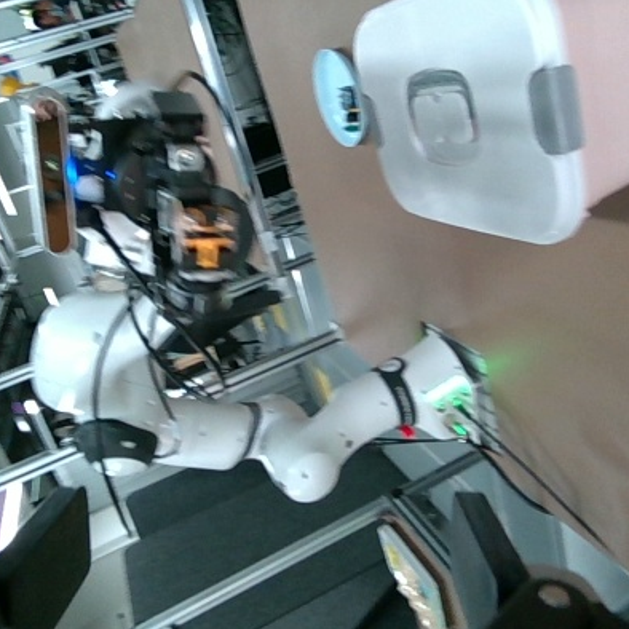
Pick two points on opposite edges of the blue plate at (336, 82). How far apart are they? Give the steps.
Physical size ≈ 18.4 cm
Edges: (327, 50), (351, 146)
Apparent size = √((351 − 327)² + (146 − 50)²) = 99 px
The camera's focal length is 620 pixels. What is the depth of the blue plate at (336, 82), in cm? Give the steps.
Distance = focal length × physical size ÷ apparent size = 620 × 18.4 ÷ 99 = 115.2 cm
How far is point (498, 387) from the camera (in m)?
1.039
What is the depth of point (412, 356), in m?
1.156
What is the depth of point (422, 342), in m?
1.192
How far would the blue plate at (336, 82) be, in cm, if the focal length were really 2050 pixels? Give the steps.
Distance = focal length × physical size ÷ apparent size = 2050 × 18.4 ÷ 99 = 381.0 cm
